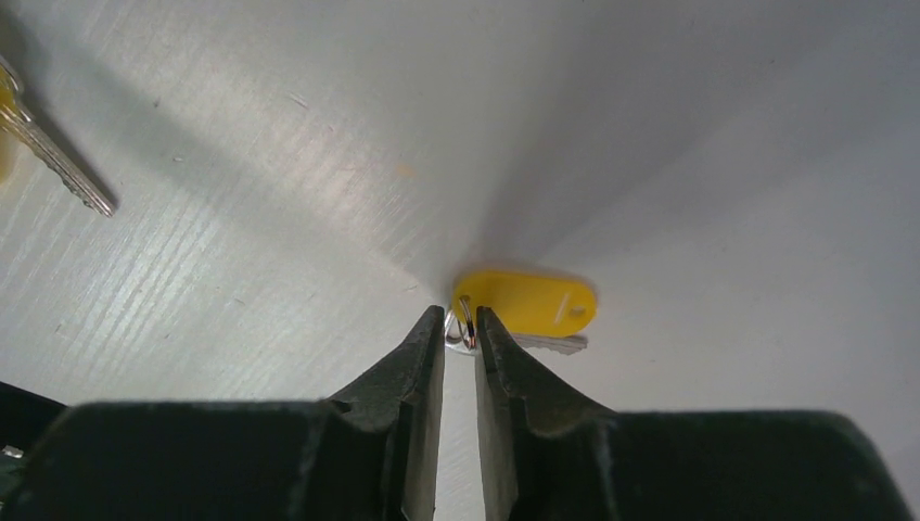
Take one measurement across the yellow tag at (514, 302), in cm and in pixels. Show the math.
Physical size ≈ 4.9 cm
Endpoints: (452, 296), (596, 310)
Apparent size = √((596 - 452)² + (310 - 296)²) = 145 px
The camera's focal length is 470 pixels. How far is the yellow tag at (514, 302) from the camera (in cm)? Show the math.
Depth = focal length × physical size / apparent size = 470 × 4.9 / 145 = 15.9 cm
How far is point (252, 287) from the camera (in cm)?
14.8
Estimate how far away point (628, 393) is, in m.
0.190
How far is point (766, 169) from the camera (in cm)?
13.3
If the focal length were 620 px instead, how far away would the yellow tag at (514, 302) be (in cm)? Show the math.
Depth = focal length × physical size / apparent size = 620 × 4.9 / 145 = 21.0 cm
